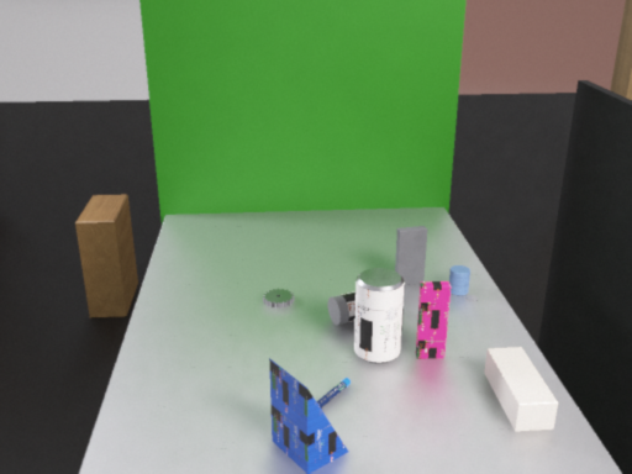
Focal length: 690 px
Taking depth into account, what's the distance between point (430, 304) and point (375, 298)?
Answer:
~79 mm.
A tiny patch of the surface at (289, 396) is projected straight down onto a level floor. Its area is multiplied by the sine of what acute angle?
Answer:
~0°.
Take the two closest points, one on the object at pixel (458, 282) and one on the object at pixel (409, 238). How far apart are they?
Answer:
~45 mm.
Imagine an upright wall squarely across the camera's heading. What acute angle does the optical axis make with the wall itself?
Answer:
~66°.
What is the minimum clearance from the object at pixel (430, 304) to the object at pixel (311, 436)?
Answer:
~202 mm.
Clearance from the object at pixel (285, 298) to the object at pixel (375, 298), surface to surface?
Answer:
~156 mm.
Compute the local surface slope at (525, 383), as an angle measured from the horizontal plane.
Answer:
~0°.
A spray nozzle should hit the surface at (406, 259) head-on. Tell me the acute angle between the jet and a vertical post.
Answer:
~90°.
